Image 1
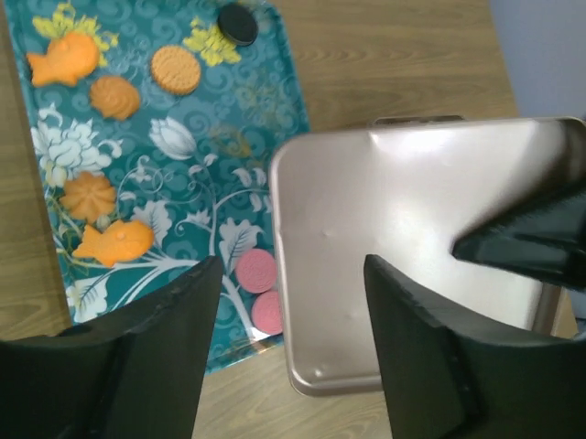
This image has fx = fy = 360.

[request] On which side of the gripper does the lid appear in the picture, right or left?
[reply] Right.
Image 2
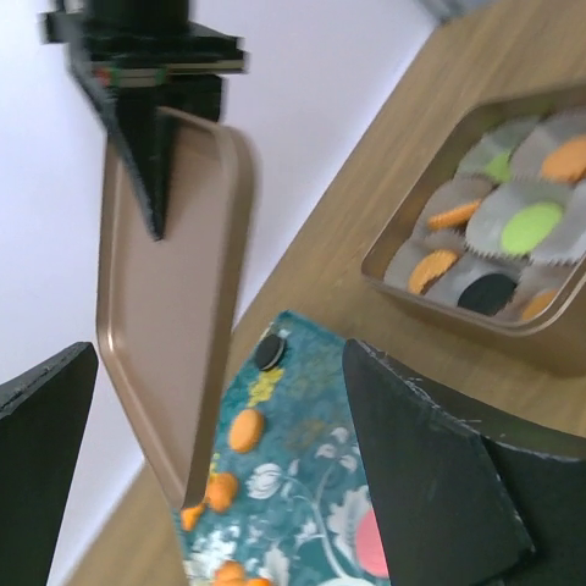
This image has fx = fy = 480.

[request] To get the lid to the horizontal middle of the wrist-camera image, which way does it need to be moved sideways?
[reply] Right.
